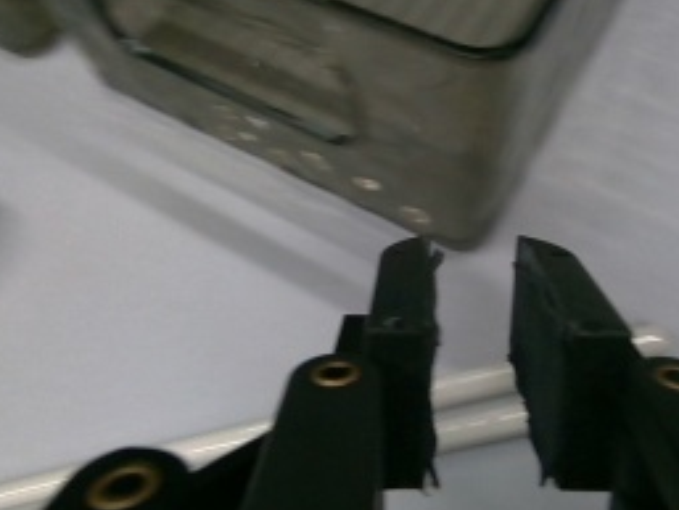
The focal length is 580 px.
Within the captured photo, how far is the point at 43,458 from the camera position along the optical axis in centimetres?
15.5

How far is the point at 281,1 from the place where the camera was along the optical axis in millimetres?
117

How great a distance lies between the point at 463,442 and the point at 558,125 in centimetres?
11.1

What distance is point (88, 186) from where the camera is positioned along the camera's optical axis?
195 mm

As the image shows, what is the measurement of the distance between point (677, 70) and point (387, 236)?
125mm

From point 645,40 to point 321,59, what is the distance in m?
0.144

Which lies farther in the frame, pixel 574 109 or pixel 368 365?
pixel 574 109

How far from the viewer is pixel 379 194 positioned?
0.539 ft

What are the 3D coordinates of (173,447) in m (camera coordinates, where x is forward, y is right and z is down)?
(0.151, -0.041, 0.048)

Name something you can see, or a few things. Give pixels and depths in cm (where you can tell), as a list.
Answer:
- chopsticks [215,445]
- bin [384,70]: 11.8 cm

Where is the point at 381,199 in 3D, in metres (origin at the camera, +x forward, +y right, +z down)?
(0.165, 0.013, -0.016)

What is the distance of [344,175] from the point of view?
0.166 meters

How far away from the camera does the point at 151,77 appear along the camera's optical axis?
7.24 inches

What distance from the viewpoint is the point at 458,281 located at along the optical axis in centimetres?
16.4

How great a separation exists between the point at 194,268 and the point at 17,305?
5.1cm

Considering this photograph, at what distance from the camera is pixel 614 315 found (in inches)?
2.80

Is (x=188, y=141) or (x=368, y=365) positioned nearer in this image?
(x=368, y=365)
